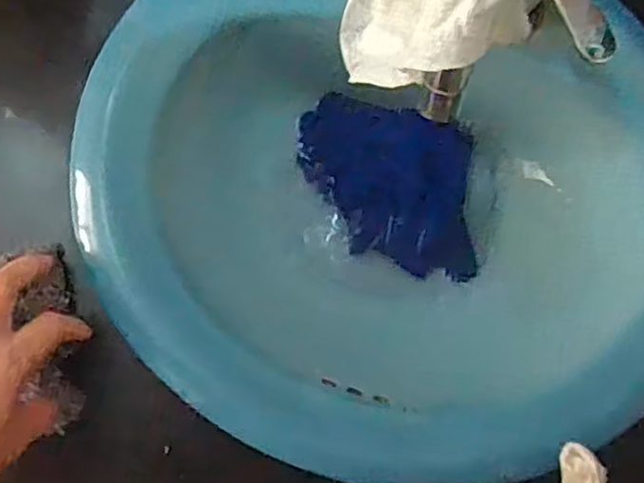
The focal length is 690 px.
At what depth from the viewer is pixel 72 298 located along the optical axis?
503mm

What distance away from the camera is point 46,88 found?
1.772 ft

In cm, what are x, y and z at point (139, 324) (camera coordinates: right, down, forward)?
(-13.7, 6.2, 52.2)

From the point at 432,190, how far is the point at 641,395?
241 mm

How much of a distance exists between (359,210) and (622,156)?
0.227m

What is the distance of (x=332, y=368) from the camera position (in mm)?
529

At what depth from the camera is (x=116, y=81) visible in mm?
514

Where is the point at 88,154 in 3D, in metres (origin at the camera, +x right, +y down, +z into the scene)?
(-0.172, -0.064, 0.513)

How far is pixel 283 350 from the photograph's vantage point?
0.536m

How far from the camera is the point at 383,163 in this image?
62.6cm

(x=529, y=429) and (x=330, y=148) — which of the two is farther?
(x=330, y=148)

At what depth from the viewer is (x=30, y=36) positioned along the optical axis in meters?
0.531

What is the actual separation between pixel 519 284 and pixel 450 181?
4.37 inches

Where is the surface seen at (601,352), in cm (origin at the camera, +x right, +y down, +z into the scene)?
(20.9, 8.3, 50.4)

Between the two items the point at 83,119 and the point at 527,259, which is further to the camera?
the point at 527,259

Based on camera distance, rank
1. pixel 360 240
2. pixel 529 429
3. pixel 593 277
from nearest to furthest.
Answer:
pixel 529 429 < pixel 593 277 < pixel 360 240

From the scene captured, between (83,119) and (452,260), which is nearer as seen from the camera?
(83,119)

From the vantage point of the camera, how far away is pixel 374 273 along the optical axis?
23.87 inches

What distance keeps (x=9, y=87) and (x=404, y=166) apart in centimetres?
33.0

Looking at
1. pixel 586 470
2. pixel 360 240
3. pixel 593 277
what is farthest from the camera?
pixel 360 240

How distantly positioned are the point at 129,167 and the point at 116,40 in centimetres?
9.4

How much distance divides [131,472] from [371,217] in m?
0.289

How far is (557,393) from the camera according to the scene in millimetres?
488
